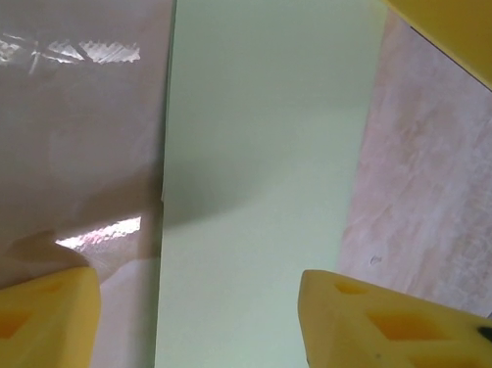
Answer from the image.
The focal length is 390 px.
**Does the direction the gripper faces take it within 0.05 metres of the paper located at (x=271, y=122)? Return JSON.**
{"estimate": true}

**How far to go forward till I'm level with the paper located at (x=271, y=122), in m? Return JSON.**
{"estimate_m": 0.041}

